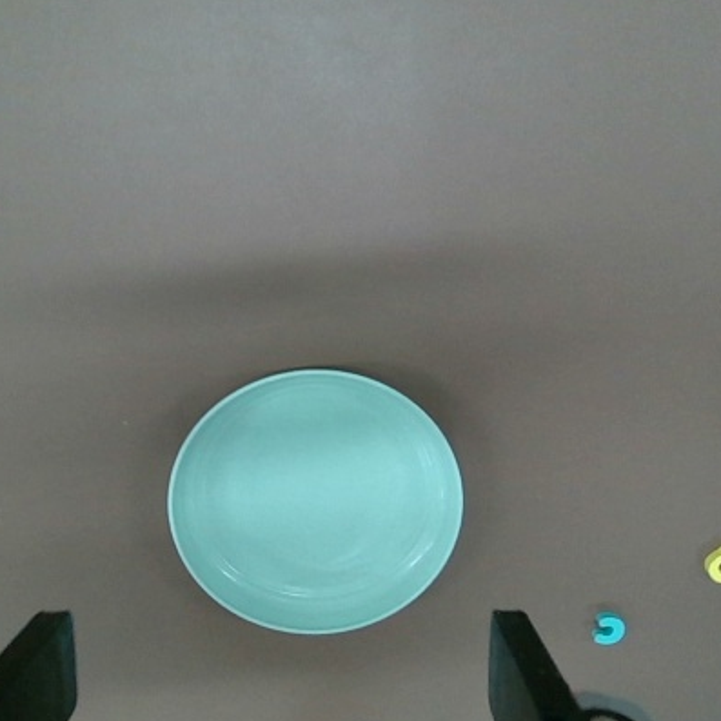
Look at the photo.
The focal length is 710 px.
The green plate is approximately 19.7 cm in width.
